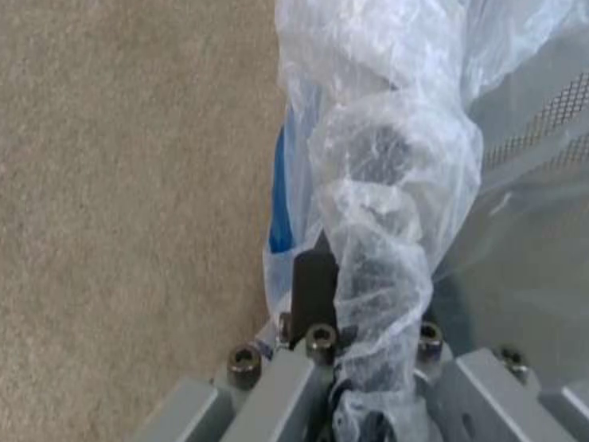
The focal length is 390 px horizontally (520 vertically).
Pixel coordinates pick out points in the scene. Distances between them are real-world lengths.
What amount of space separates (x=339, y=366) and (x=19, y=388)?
35.2 centimetres

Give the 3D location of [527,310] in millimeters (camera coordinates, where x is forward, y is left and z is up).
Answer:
(248, -155, -44)

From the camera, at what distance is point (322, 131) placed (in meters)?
0.12

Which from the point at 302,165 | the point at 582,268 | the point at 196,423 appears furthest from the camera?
the point at 582,268

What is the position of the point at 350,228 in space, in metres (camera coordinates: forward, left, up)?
(0.102, -0.015, -0.001)

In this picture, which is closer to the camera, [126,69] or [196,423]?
[196,423]

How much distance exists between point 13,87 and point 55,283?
13.9 cm

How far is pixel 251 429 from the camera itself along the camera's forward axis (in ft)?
0.24

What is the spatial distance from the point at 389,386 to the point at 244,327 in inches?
11.21

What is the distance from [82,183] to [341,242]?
324 millimetres

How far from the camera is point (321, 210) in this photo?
0.11 meters

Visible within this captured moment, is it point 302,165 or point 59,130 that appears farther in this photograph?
point 59,130

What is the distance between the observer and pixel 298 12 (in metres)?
0.13

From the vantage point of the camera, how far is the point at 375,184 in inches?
4.13

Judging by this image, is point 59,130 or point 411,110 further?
point 59,130

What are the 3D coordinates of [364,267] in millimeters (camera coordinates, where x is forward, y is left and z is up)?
(103, -19, -9)

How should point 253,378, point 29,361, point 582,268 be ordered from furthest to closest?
point 29,361 → point 582,268 → point 253,378

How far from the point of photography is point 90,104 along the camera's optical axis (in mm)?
364

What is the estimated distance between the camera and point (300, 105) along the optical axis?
0.14 m

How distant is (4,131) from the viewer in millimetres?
356

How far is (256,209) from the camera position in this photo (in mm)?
378

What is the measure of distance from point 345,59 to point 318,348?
0.06 metres

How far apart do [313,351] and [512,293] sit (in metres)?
0.21
